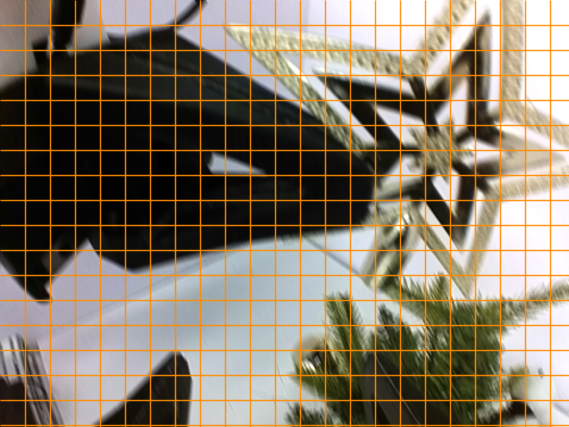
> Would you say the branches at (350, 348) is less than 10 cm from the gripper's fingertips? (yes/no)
No
